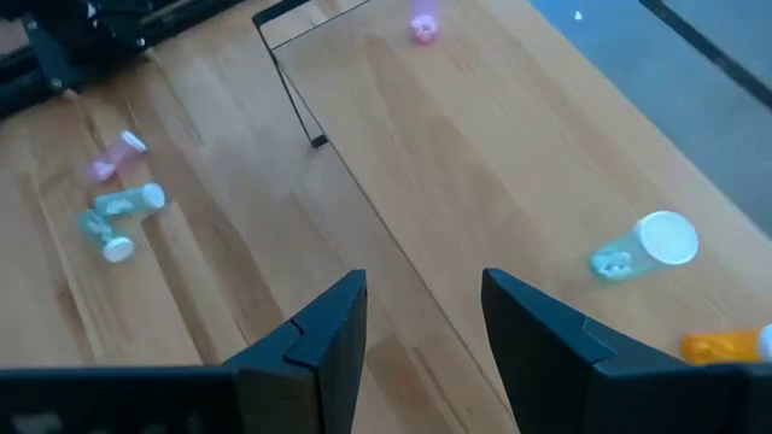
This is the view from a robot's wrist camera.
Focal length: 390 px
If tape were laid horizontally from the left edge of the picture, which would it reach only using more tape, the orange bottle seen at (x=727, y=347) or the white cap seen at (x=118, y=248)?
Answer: the orange bottle
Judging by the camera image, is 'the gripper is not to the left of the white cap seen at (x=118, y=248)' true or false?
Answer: true
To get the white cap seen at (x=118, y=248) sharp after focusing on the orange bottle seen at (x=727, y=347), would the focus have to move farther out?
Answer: yes
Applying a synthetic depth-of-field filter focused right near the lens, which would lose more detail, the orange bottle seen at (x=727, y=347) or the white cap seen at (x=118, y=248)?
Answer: the white cap
